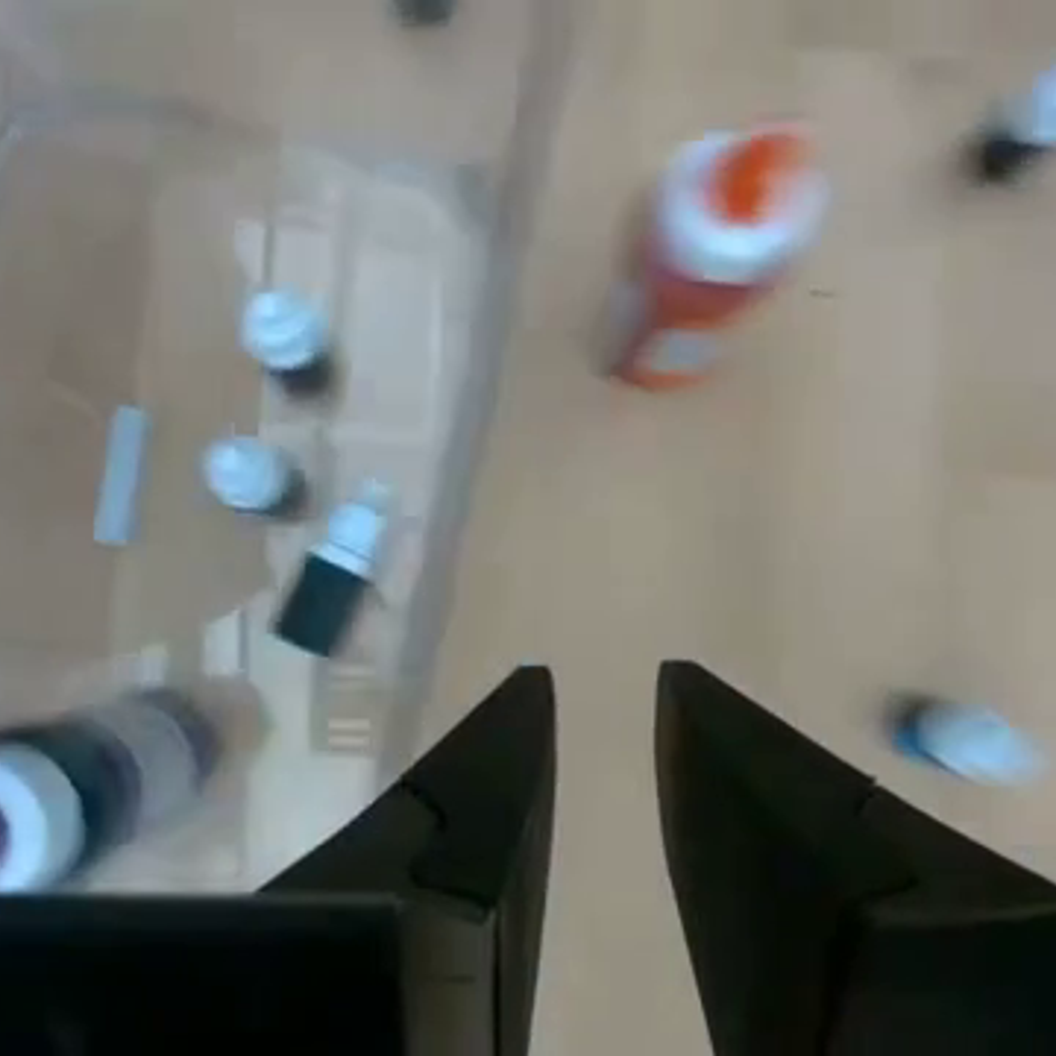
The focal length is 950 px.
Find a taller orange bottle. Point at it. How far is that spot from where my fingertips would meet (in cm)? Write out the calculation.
Where the fingertips would meet: pixel (612, 705), depth ≈ 11.0 cm
Taller orange bottle: pixel (740, 195), depth ≈ 18.5 cm
Forward = object depth − fingertip depth = 18.5 − 11.0 = 7.5 cm
Right of the fingertips ≈ 3.2 cm
Down from the fingertips ≈ -8.6 cm
Distance = √(forward² + right² + down²) = √(7.5² + 3.2² + (-8.6)²) = 11.9 cm
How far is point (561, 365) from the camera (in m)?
0.28
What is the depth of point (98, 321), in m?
0.27
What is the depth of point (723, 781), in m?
0.08
